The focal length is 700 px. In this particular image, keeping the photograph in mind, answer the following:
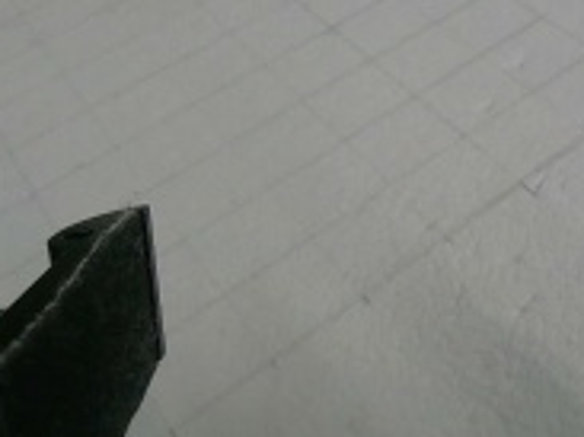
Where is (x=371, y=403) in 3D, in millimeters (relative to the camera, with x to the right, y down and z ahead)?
(16, 36, 135)

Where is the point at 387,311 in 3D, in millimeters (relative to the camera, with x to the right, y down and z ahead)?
(21, 20, 147)

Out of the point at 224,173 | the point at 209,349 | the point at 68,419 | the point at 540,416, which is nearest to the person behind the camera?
the point at 68,419

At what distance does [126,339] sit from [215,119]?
4.10 inches

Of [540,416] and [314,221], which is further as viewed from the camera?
[314,221]

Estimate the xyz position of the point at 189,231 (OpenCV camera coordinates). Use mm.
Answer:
(-24, 3, 169)

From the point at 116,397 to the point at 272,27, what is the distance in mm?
144

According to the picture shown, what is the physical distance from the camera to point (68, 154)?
0.192 metres

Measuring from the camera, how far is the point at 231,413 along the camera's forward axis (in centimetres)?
13.9

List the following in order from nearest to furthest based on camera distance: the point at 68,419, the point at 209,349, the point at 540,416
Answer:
the point at 68,419
the point at 540,416
the point at 209,349

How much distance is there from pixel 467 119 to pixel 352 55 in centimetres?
4.1

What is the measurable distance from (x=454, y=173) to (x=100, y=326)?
0.337 feet

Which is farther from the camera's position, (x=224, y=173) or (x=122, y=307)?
(x=224, y=173)

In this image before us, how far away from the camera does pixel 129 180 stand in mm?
182

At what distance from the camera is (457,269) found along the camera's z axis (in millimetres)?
149

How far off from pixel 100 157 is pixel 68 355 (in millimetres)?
117

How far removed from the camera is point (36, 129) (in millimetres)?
201

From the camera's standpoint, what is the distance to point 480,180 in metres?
0.162

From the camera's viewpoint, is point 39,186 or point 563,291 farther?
point 39,186

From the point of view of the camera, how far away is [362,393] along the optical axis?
136 millimetres

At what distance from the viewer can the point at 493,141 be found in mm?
169

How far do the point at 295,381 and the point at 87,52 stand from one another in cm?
12.9

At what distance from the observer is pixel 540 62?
0.599ft
